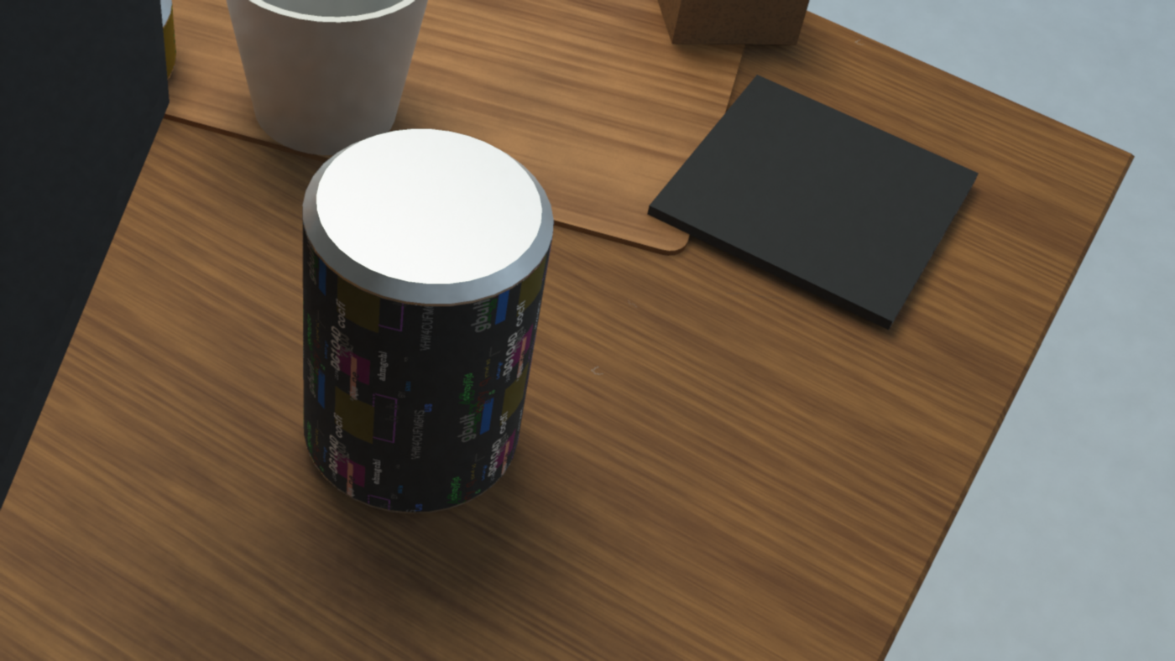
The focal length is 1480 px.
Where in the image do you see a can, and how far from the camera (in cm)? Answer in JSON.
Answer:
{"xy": [420, 315], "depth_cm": 41.7}

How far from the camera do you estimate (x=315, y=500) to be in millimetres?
492

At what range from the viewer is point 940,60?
2281 millimetres

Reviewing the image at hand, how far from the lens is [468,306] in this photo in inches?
16.47

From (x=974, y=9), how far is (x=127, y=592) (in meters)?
2.16

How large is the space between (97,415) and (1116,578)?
1406 mm

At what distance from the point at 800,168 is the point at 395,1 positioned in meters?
0.18

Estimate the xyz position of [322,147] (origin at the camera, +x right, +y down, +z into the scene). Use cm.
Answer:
(-10.7, -7.4, 59.7)

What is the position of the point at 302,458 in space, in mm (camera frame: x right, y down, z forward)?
(-97, 43, 503)

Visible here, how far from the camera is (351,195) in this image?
433 mm

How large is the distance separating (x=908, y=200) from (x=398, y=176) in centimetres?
26.6

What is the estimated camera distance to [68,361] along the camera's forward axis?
516 millimetres

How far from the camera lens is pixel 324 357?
1.475 ft

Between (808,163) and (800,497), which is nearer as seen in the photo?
(800,497)

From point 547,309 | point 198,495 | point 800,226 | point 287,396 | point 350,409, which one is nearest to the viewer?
point 350,409

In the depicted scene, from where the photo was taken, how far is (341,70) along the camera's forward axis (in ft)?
1.84

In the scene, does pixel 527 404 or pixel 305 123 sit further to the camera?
pixel 305 123

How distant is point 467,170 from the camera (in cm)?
44.7
